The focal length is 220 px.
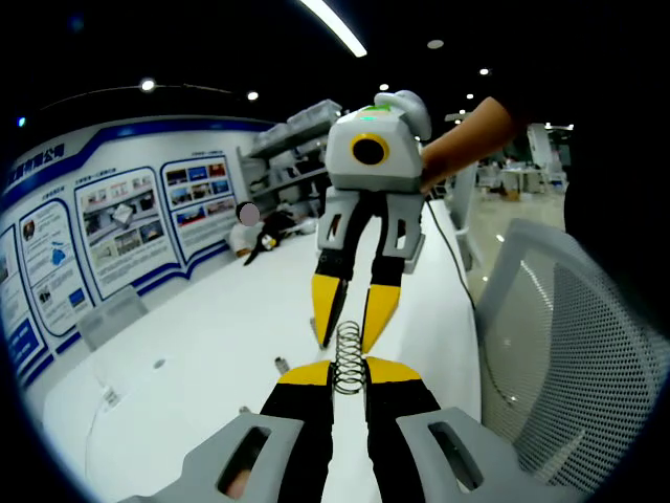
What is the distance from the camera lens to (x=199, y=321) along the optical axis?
1.745 feet

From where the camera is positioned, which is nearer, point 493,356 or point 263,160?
point 493,356

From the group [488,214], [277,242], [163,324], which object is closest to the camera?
[163,324]

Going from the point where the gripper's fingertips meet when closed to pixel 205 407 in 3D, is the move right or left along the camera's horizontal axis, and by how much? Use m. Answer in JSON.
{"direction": "left", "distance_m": 0.209}

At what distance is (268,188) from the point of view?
2.583m

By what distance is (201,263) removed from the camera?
2070 millimetres

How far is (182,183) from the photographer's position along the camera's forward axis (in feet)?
6.082

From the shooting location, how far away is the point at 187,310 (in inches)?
24.89

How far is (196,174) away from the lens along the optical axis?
200.5 centimetres

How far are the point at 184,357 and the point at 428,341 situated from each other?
1.602ft

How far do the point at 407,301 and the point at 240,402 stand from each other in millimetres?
337

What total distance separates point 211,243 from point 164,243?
0.599m

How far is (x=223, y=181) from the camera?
236.3cm

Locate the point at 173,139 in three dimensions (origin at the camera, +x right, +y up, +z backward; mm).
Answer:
(-1860, 1290, -1673)

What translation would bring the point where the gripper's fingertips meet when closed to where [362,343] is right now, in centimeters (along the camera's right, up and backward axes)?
(1.0, 0.3, -1.9)

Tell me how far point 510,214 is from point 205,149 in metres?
4.798

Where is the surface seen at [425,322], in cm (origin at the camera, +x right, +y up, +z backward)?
(13.5, -10.6, -32.8)

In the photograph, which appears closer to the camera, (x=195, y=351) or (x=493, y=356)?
(x=493, y=356)

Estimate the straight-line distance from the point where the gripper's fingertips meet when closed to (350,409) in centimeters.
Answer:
15.2

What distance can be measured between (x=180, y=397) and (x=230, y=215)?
8.469 ft

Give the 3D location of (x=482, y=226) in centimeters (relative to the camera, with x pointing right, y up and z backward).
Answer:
(223.4, 47.0, -299.8)

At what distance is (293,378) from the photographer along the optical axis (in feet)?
0.274

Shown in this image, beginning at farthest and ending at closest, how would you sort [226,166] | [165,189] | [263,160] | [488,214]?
[488,214]
[263,160]
[226,166]
[165,189]

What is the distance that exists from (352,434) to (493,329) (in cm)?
24.3

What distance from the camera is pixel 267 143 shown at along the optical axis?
2449mm

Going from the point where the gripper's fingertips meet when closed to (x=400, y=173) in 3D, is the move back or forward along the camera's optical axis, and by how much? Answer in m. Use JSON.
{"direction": "forward", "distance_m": 0.040}

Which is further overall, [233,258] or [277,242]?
[233,258]
